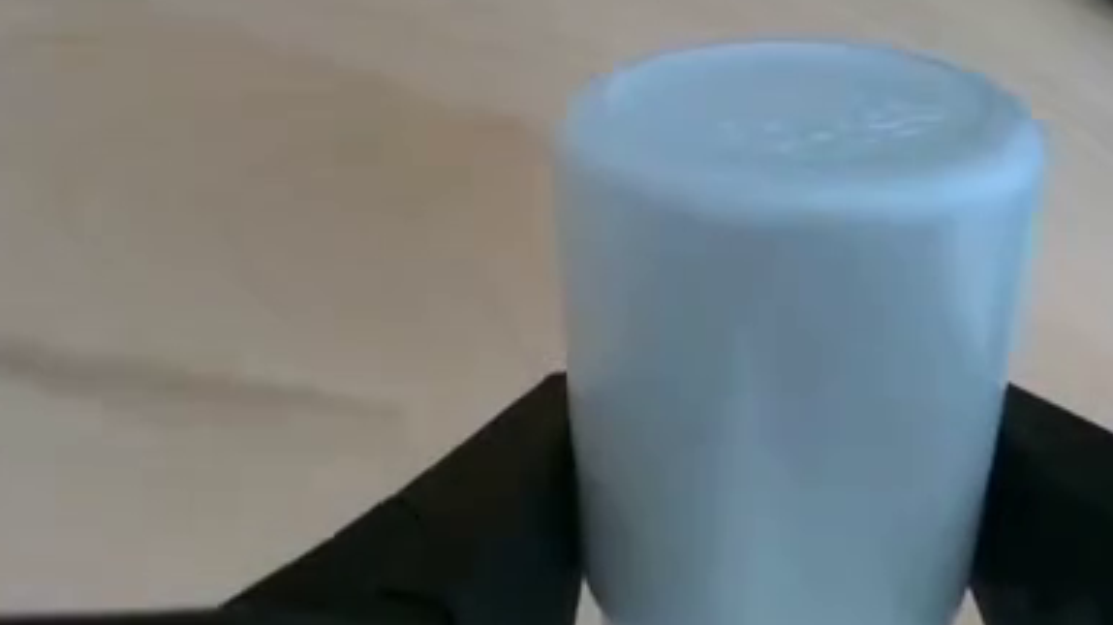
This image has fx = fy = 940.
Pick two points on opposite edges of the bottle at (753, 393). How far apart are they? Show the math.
Real size ≈ 3.8 cm
Edge pixels: (571, 393), (1004, 393)
Apparent size = 1004 − 571 = 433 px
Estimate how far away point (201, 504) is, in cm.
14.1
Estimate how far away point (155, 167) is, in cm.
12.0
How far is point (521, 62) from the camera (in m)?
0.135
